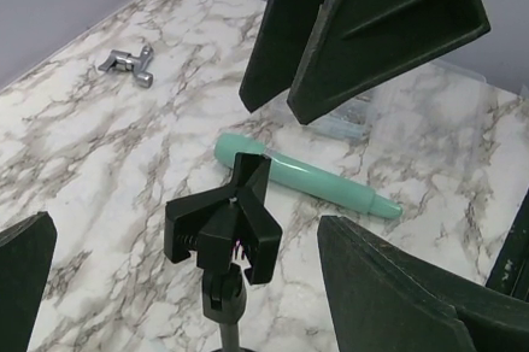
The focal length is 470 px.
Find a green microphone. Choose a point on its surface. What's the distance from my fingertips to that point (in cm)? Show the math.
Where the fingertips would meet: pixel (189, 229), depth ≈ 14.9 cm
Green microphone: pixel (300, 176), depth ≈ 56.6 cm
Ahead = object depth - fingertip depth = 56.6 - 14.9 = 41.7 cm
Right of the fingertips ≈ 11.6 cm
Down from the fingertips ≈ -1.1 cm
Total distance = √(ahead² + right² + down²) = √(41.7² + 11.6² + (-1.1)²) = 43.3 cm
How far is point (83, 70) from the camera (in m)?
0.761
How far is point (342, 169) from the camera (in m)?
0.610
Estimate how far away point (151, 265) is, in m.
0.534
